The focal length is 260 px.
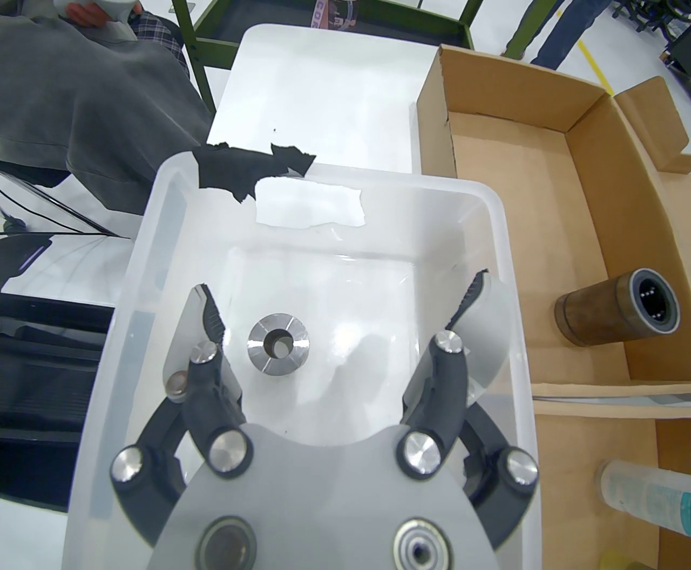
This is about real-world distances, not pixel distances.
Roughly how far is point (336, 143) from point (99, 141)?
287 millimetres

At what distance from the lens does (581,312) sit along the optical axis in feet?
0.676

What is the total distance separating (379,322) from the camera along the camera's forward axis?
0.220 m

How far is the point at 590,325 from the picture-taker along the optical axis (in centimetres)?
20.0

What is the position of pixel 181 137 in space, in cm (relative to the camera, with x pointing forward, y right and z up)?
(34.8, -21.5, 18.7)

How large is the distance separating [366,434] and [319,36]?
475mm

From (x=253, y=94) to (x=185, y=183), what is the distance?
21.4 cm

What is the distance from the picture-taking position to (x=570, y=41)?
1098mm

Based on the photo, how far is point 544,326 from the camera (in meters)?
0.227

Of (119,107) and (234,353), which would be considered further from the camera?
(119,107)

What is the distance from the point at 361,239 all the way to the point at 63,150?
0.426 metres

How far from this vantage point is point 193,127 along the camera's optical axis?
0.376 metres

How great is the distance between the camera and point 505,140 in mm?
299

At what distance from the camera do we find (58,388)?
1.371 feet

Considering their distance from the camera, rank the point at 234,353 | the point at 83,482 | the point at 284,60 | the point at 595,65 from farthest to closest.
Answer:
1. the point at 595,65
2. the point at 284,60
3. the point at 234,353
4. the point at 83,482

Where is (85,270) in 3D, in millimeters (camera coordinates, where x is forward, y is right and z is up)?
(434, -442, 5)

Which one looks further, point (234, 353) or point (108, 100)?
point (108, 100)

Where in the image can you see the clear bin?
[502, 227]
